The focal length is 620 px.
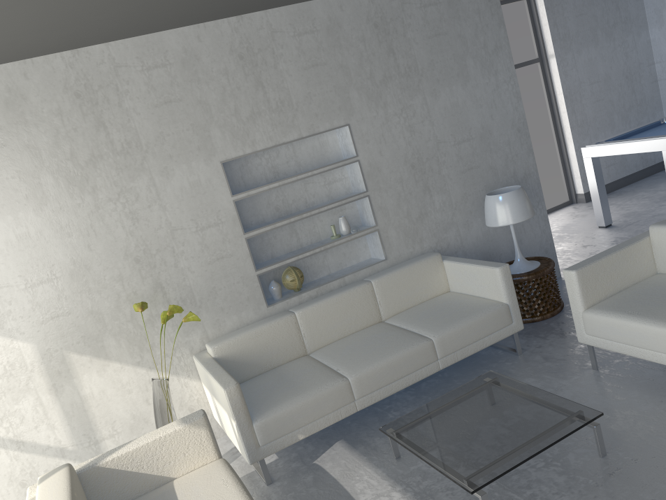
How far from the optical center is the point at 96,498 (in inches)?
107

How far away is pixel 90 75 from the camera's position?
140 inches

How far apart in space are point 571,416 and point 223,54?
9.28 feet

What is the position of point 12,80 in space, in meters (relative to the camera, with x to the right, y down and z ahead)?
(-1.74, -0.93, 3.39)

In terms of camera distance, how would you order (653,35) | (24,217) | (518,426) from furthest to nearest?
(653,35)
(24,217)
(518,426)

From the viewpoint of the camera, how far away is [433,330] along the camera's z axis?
12.1ft

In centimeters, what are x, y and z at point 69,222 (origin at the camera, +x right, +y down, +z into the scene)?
(-150, -16, 355)

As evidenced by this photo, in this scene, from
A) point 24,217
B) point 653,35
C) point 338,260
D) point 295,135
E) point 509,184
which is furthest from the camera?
point 653,35

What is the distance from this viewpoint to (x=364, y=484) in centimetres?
302

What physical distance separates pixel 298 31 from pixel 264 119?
620 mm

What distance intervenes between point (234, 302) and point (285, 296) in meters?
0.39

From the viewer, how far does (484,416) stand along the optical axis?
294cm

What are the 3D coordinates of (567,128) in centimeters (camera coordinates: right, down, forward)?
(273, -141, 717)

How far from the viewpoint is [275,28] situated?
3.97 m

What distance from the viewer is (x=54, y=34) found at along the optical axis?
308 cm

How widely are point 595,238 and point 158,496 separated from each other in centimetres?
464

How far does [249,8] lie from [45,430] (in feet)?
9.03

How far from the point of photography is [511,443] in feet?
8.73

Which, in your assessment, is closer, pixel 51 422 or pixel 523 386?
pixel 523 386

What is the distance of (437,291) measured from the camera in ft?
14.1

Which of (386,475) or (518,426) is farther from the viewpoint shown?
(386,475)

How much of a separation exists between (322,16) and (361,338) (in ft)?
6.95
